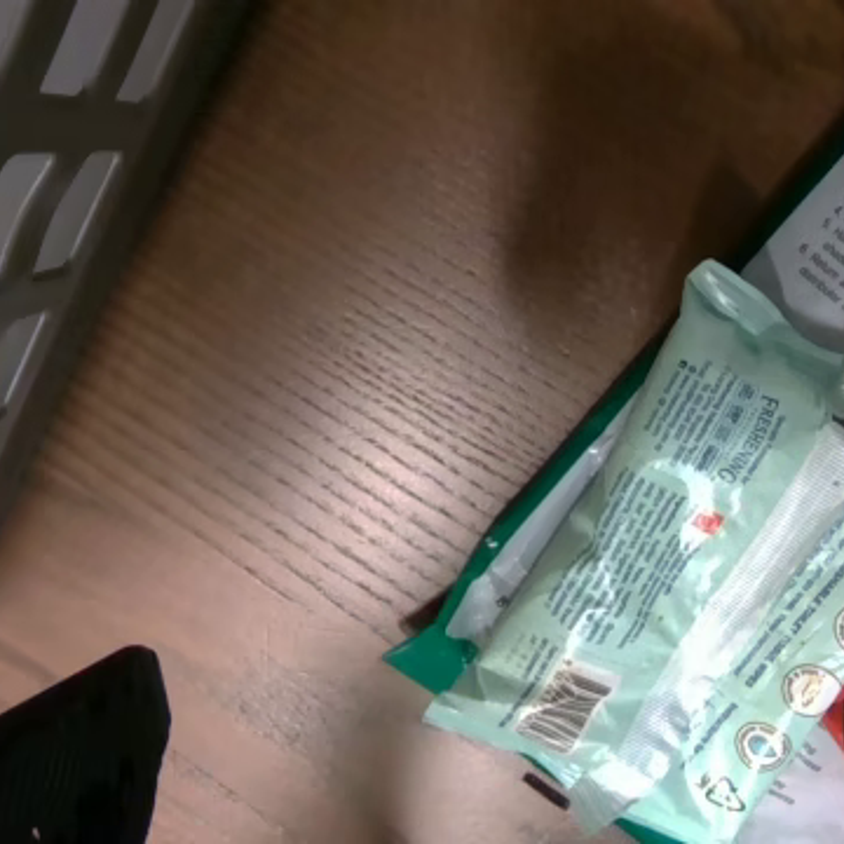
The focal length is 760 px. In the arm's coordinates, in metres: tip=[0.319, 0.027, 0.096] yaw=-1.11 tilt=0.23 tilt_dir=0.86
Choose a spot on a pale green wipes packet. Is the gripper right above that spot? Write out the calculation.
Pale green wipes packet: at (746, 559)
Spot straight below the gripper: (534, 451)
Gap right in the picture ≈ 0.048 m
Gap up in the picture ≈ -0.011 m
Picture right, in the arm's axes = (cos(yaw), sin(yaw)) = (cos(-1.11), sin(-1.11)) = (0.445, -0.896)
Picture up, in the arm's axes = (-sin(yaw), cos(yaw)) = (0.896, 0.445)
Move = gap right × picture right + gap up × picture up = 0.048 × (0.445, -0.896) + (-0.011) × (0.896, 0.445) = (0.012, -0.048) m
New position = tip + move = (0.319, 0.027) + (0.012, -0.048) = (0.331, -0.021) m
Distance to move = √(0.012² + (-0.048)²) = 0.049 m
Lined up (within 0.02 m)? 0.049 ≥ 0.02, so no
